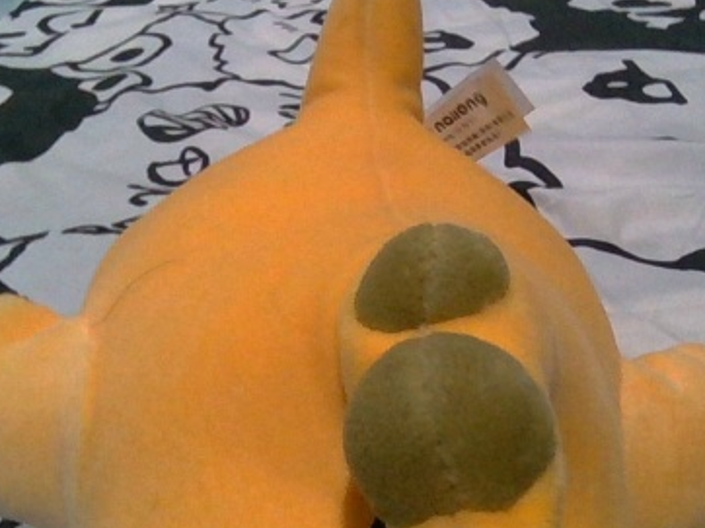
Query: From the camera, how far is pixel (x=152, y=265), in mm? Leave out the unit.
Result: 155
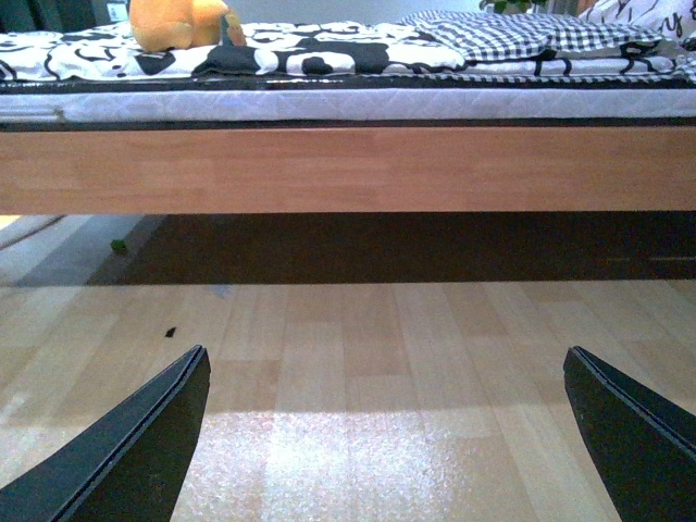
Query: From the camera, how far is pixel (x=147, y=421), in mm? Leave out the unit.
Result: 75
